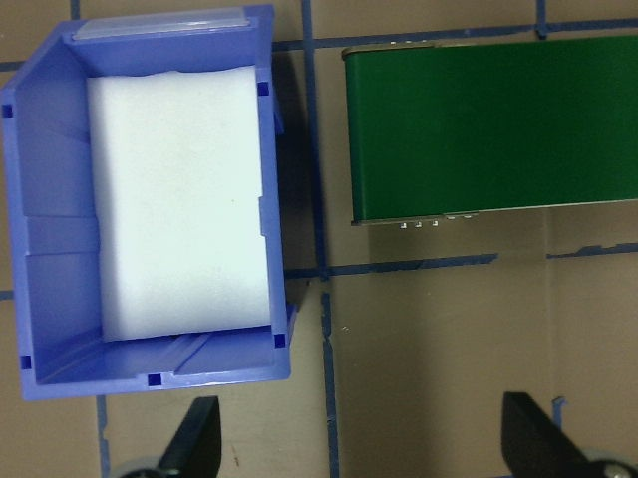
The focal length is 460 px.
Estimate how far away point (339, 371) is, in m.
0.48
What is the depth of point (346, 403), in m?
0.48
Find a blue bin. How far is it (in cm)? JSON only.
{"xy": [67, 360], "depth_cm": 38.8}
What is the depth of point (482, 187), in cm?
41.0
